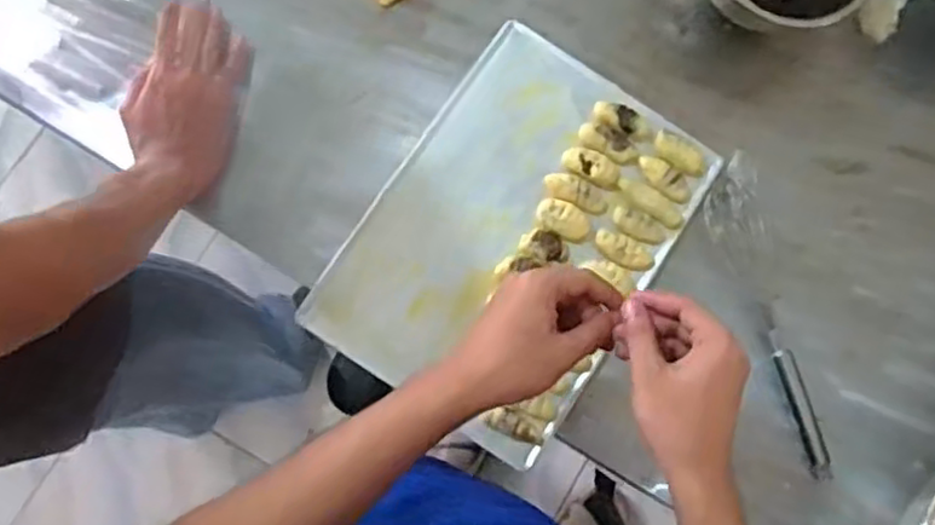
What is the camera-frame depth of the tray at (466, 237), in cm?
74.4
